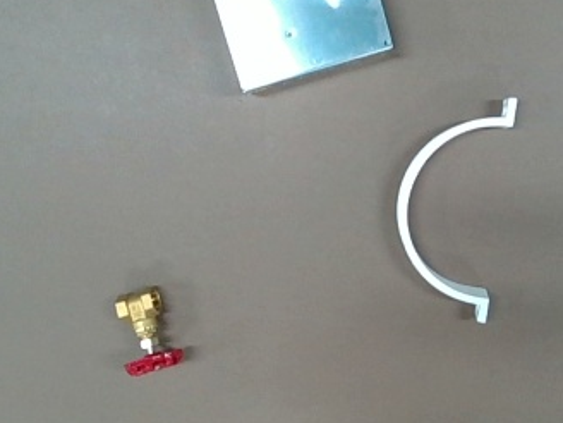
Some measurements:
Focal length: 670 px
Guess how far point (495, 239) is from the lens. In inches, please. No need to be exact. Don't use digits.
twenty-three inches
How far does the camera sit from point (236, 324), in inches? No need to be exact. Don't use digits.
twenty-five inches
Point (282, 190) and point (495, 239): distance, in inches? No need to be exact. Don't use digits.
eight inches
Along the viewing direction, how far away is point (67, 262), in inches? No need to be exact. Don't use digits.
twenty-five inches
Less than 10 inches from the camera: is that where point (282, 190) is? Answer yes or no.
no
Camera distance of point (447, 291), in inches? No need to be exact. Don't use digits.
twenty-three inches
